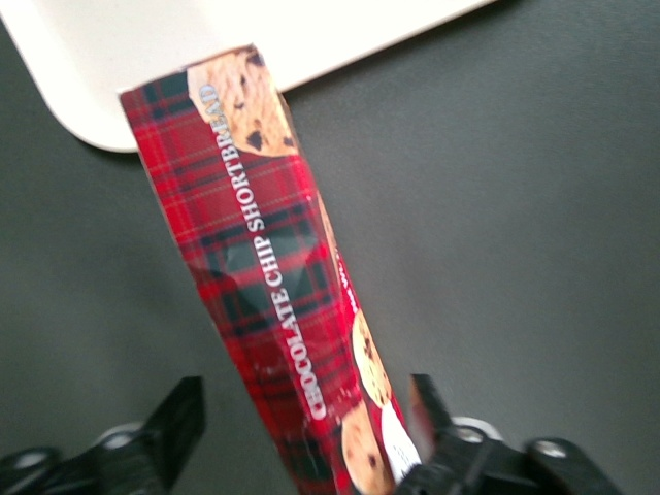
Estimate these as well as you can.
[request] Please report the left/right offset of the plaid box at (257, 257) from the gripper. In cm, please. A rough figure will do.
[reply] left: 1 centimetre
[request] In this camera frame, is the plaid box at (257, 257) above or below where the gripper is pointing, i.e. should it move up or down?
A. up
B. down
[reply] A.
